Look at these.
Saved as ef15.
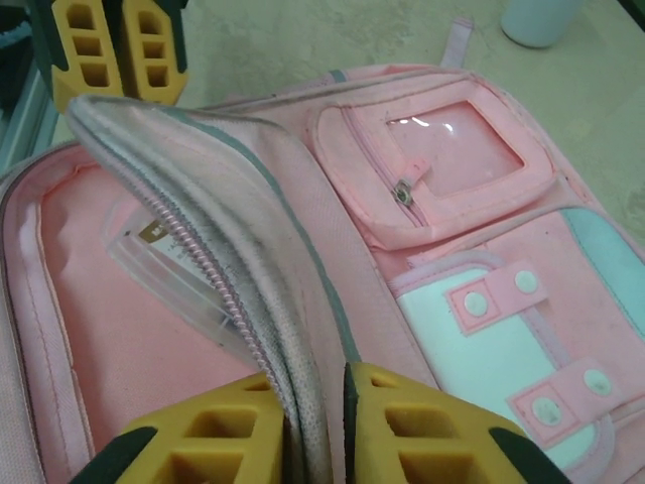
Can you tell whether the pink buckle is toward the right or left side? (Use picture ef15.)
Right

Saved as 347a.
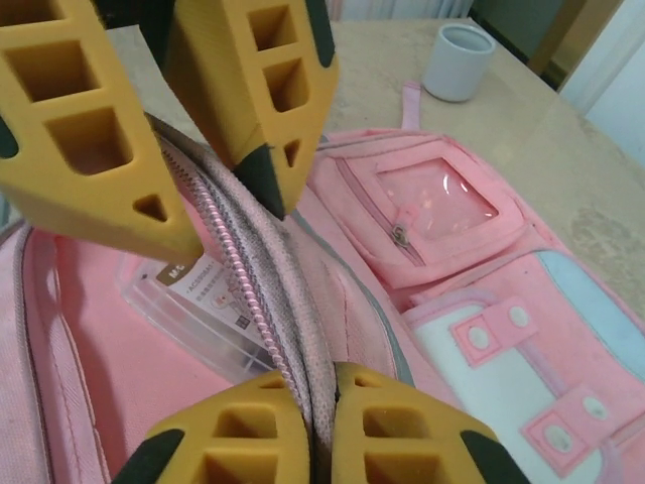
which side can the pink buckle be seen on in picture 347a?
Right

